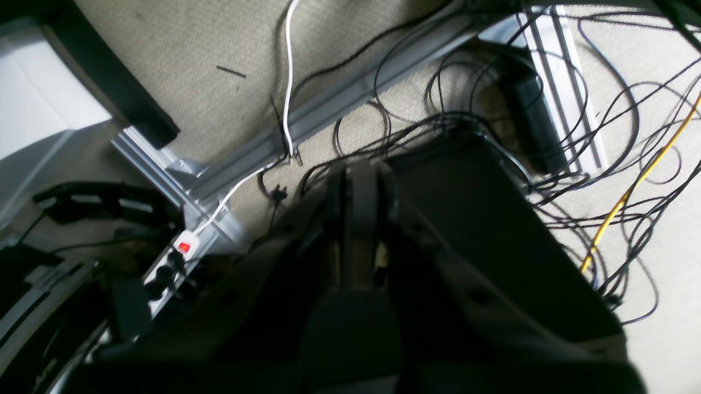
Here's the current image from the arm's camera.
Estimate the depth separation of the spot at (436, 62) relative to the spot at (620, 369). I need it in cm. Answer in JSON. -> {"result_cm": 44.8}
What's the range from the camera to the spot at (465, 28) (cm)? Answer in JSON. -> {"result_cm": 42.3}
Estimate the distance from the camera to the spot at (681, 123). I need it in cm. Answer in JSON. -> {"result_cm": 49.0}
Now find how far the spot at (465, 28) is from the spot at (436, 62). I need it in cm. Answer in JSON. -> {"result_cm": 7.3}
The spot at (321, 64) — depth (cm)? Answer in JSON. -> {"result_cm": 50.5}
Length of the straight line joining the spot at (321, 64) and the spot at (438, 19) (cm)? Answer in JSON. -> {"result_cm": 19.5}
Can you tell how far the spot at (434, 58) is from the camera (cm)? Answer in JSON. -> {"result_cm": 45.1}
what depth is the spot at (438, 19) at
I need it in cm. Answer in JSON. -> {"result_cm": 43.7}
